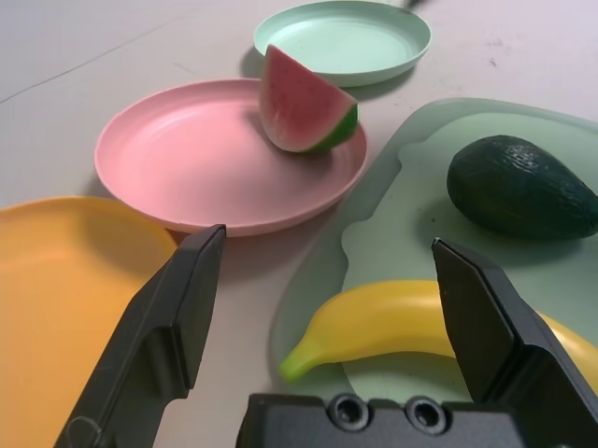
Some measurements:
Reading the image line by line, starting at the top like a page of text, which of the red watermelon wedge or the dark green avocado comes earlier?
the red watermelon wedge
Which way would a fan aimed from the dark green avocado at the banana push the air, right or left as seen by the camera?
left
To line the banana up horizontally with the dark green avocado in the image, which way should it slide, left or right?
right
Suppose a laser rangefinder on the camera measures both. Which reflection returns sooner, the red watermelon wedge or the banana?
the banana
